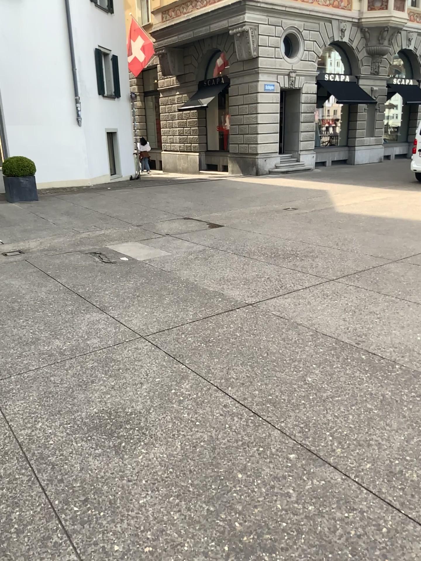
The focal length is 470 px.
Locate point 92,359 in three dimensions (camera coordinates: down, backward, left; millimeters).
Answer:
(589, -3229, 813)

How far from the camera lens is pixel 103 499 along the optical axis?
1.98m

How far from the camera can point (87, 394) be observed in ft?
9.14

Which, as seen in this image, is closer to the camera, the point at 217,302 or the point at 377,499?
the point at 377,499

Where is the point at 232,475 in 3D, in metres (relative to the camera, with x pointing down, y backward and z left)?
(0.90, -2.09, -0.10)

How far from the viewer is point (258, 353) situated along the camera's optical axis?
10.7 feet

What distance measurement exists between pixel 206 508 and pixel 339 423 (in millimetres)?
892

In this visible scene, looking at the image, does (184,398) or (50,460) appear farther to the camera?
(184,398)

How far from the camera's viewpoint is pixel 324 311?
3.94m

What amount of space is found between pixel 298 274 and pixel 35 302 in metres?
2.64

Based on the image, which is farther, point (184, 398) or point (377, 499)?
point (184, 398)

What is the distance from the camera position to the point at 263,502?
76.3 inches

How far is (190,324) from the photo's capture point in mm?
3777

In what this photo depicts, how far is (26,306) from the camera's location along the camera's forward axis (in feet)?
14.0

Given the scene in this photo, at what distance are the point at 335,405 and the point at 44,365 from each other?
1.91m

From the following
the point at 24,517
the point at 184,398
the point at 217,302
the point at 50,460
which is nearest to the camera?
the point at 24,517

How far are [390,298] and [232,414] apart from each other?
2.28m

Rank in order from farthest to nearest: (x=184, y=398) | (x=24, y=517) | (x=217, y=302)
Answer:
(x=217, y=302), (x=184, y=398), (x=24, y=517)

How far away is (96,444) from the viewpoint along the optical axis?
2328mm

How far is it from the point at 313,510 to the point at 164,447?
771mm

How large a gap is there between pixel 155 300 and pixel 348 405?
2.20 meters

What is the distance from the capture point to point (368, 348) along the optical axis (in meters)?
3.25

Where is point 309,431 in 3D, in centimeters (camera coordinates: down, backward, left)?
(80, -238, -51)
